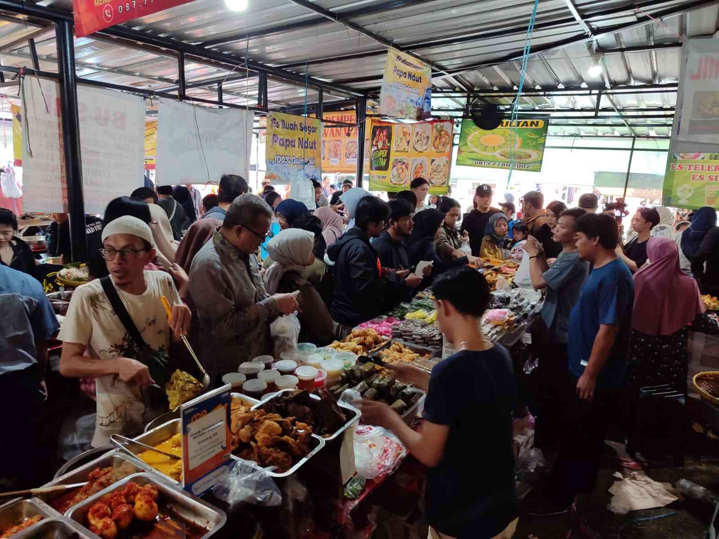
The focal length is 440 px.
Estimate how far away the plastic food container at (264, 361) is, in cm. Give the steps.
Edges: (252, 360), (273, 360)
Actual size ≈ 12.6 cm
Size in pixels = 273 - 252 = 21 px
Depth = focal length · actual size / size in pixels = 440 · 12.6 / 21 = 264.0 cm
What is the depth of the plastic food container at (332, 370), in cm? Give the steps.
Edges: (329, 358), (329, 385)
Actual size ≈ 16.7 cm
Size in pixels = 385 - 358 = 27 px
Depth = focal length · actual size / size in pixels = 440 · 16.7 / 27 = 272.1 cm
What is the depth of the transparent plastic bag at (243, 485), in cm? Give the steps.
Edges: (212, 489), (279, 490)
Actual size ≈ 23.7 cm
Size in pixels = √((279 - 212)² + (490 - 489)²) = 67 px
Depth = focal length · actual size / size in pixels = 440 · 23.7 / 67 = 155.6 cm
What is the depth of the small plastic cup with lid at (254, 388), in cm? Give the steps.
Edges: (242, 386), (267, 386)
Actual size ≈ 12.6 cm
Size in pixels = 267 - 242 = 25 px
Depth = focal length · actual size / size in pixels = 440 · 12.6 / 25 = 221.8 cm
